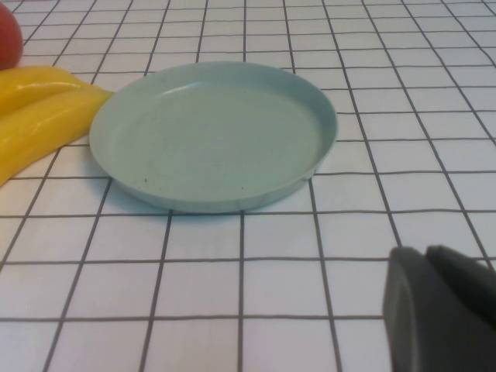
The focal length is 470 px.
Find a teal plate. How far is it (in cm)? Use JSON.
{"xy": [212, 137], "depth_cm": 39.0}
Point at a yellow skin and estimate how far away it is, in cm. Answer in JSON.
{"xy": [56, 120], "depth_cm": 36.6}
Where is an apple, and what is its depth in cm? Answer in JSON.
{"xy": [11, 36], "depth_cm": 44.4}
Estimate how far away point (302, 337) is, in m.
0.254
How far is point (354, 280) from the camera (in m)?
0.281
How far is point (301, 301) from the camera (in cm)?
27.1
